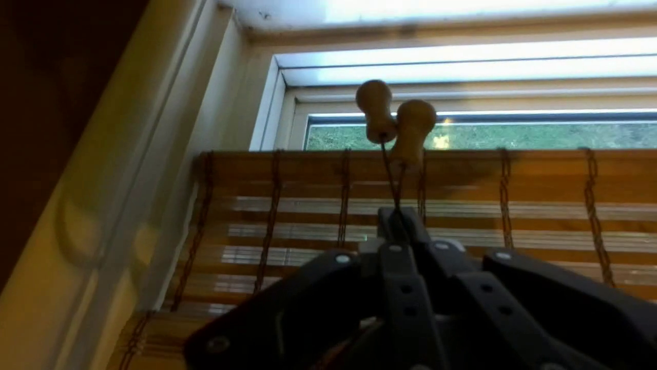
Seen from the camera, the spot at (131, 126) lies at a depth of 24.9 cm.
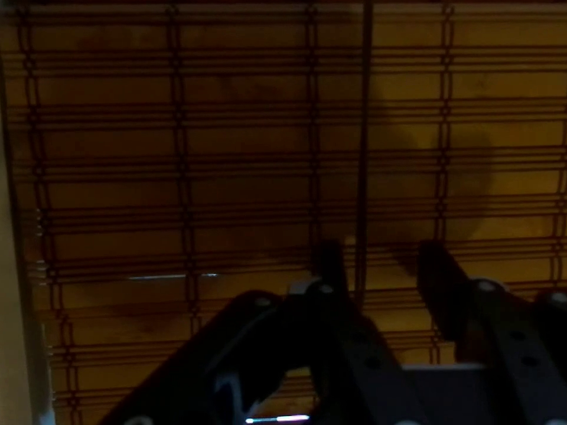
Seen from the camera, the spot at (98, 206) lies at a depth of 16.4 cm.
